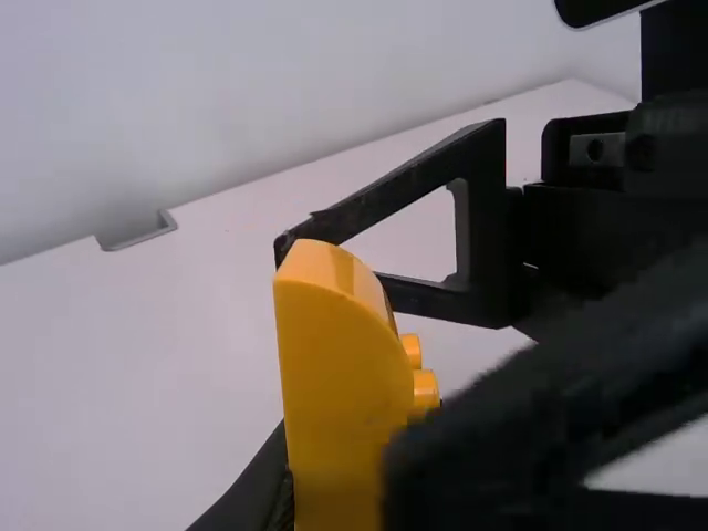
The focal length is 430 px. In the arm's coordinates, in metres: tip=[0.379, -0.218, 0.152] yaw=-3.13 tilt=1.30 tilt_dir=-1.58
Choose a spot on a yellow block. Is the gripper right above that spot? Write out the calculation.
Yellow block: at (337, 387)
Spot straight below the gripper: (365, 426)
Offset right in the image ≈ -0.007 m
Offset up in the image ≈ -0.012 m, after correcting for the viewing angle (in raw pixels, the point is above the landing spot)
Image right, in the arm's axes = (cos(yaw), sin(yaw)) = (cos(-3.13), sin(-3.13)) = (-1.000, -0.012)
Image up, in the arm's axes = (-sin(yaw), cos(yaw)) = (0.012, -1.000)
Move = offset right * image right + offset up * image up = -0.007 * (-1.000, -0.012) + (-0.012) * (0.012, -1.000) = (0.007, 0.012) m
New position = tip + move = (0.379, -0.218) + (0.007, 0.012) = (0.386, -0.206) m
Length of the move = sqrt(0.007^2 + 0.012^2) = 0.014 m
Lined up (within 0.02 m)? 0.014 < 0.02, so yes
